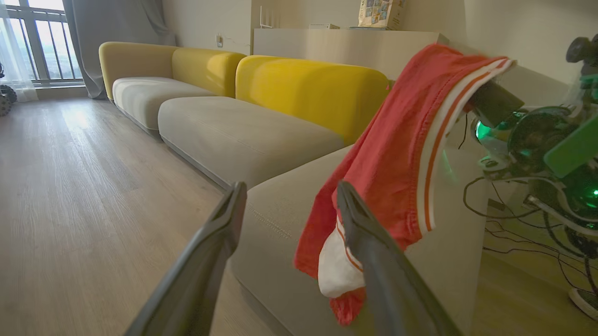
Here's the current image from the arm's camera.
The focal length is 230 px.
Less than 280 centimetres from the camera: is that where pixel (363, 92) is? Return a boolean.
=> true
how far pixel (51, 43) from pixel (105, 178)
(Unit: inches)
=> approx. 106 inches
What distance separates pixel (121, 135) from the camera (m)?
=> approx. 1.74 metres
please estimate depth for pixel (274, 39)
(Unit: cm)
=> approx. 185 centimetres
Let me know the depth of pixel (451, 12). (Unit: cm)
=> approx. 125 centimetres
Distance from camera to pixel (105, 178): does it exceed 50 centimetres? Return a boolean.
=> true
